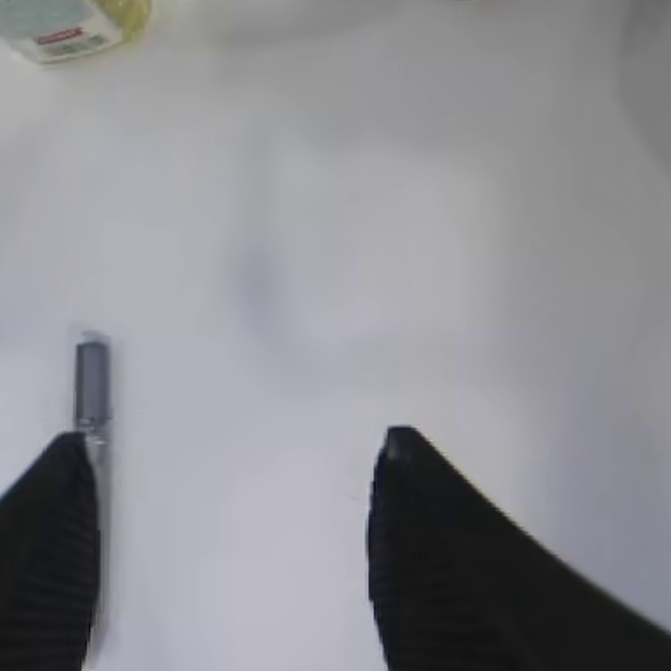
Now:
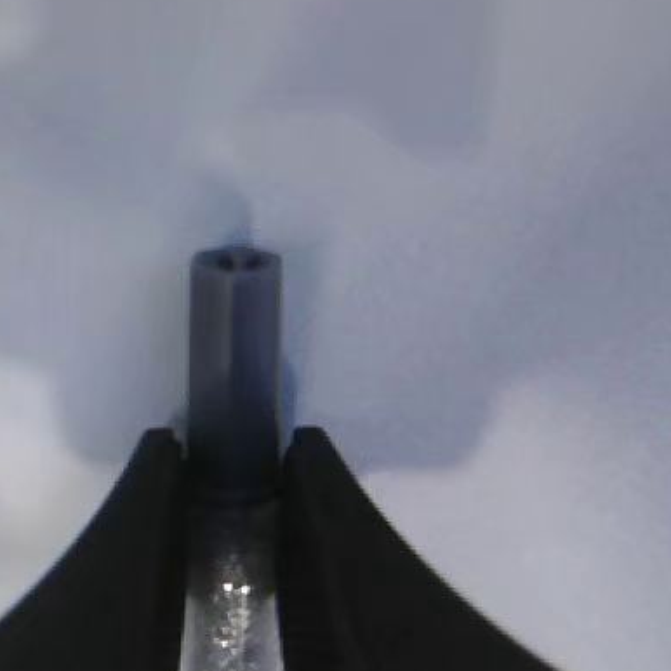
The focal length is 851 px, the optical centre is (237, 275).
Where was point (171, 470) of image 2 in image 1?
on the gripper
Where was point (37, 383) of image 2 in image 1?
[17, 395]
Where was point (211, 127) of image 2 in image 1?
[76, 307]
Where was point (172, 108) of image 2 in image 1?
[65, 301]
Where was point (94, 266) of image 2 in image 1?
[38, 352]
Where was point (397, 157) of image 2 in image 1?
[133, 317]
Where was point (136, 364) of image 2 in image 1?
[50, 388]
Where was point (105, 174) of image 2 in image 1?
[44, 321]
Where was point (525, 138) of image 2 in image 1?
[171, 311]
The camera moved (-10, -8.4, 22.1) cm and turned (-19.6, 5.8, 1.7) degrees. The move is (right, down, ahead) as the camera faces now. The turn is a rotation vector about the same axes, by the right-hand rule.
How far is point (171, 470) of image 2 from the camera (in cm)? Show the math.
In image 1: it moves with the camera, so can't triangulate
Depth: about 10.3 cm
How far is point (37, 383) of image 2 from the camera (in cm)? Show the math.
In image 1: (17, 395)
Lens distortion: small
Without the rotation = (17, 395) rotated by (19.6, -5.8, -1.7) degrees = (-82, 108)
Disparity in y = 108 - 383 = -275 px
Pixels from centre = 108 - 275 = -167 px
Depth = (focal length * move down - pixels from centre * move ahead) / disparity = (851 * (-8.4) - (-167) * 22.1) / (-275) = (-7148.4 - (-3690.7)) / (-275) = -3457.7 / (-275) = 12.6 cm
